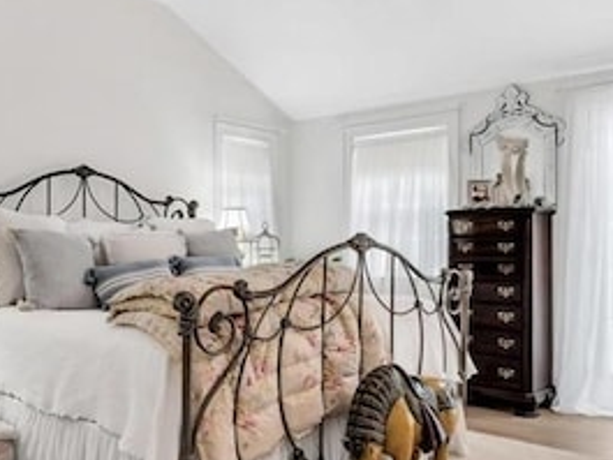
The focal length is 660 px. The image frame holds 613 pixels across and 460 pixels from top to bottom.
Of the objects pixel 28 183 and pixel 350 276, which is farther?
pixel 28 183

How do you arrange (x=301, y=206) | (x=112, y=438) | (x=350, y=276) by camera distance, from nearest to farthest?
(x=112, y=438)
(x=350, y=276)
(x=301, y=206)

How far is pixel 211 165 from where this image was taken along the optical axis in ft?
18.3

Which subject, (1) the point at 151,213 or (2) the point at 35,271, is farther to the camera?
(1) the point at 151,213

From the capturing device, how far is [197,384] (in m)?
2.16

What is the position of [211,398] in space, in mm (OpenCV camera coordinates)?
(-329, 575, 2191)

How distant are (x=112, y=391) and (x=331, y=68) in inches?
158

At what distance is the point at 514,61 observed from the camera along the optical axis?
17.0 feet

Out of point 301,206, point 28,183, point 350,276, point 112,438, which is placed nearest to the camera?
point 112,438

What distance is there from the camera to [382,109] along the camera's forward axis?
602 centimetres

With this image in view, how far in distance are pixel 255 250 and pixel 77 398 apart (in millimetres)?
3660

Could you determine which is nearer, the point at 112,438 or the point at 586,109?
the point at 112,438

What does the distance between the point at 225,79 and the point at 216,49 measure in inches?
10.4

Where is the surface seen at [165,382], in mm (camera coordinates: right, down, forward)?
(-476, 510, 2133)

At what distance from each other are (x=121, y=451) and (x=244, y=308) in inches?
27.4

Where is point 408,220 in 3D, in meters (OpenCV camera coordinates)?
(0.82, -0.06, 5.85)

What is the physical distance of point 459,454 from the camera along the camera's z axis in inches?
140

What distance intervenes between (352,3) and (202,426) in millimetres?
3725

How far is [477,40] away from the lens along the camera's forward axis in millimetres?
5106

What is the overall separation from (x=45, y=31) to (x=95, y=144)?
822 mm

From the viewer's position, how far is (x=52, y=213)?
4294 millimetres

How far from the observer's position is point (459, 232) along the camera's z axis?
5.13 meters

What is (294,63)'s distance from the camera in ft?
18.8
